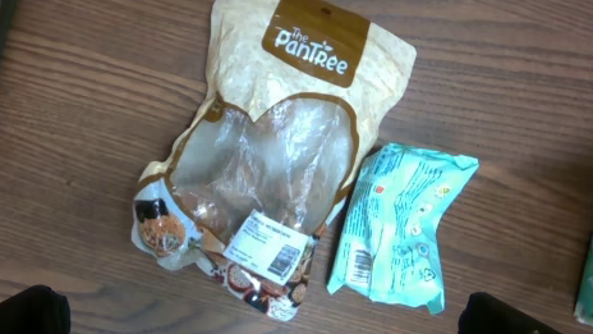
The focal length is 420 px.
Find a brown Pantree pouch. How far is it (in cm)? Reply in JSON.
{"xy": [238, 201], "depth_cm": 27.6}
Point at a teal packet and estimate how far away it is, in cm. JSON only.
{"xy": [414, 179], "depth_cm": 28.6}
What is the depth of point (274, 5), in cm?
29.3
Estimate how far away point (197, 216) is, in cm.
27.9
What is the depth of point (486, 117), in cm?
32.7
